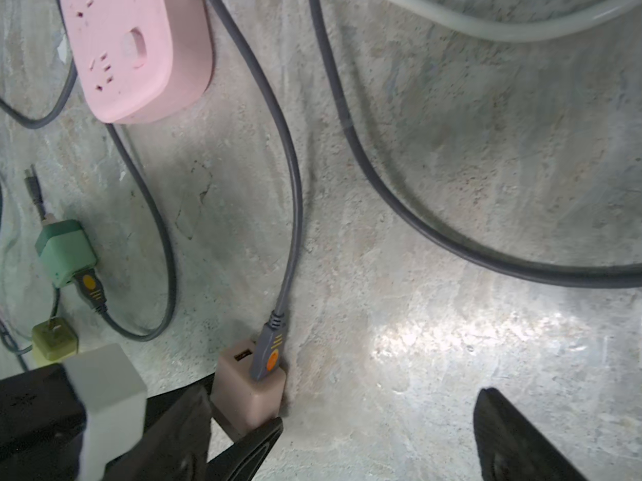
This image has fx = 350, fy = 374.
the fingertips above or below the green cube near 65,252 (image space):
below
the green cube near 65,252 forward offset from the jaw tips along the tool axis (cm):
19
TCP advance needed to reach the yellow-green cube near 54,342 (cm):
20
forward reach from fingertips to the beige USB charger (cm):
7
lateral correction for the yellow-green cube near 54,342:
left
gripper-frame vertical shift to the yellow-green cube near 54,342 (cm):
19 down
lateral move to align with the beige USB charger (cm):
5 left
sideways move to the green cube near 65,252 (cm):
24 left
